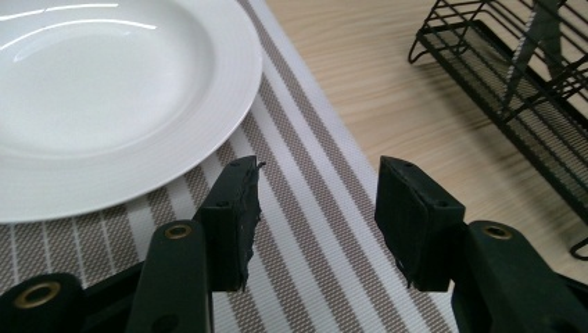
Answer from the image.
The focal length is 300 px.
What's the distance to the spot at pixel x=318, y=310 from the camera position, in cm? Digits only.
15.5
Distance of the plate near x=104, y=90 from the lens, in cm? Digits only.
19.3
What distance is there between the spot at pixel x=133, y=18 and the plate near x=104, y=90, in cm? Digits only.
6.5
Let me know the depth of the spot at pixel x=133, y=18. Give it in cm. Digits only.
21.8
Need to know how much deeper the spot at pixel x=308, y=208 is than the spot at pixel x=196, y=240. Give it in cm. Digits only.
11.6
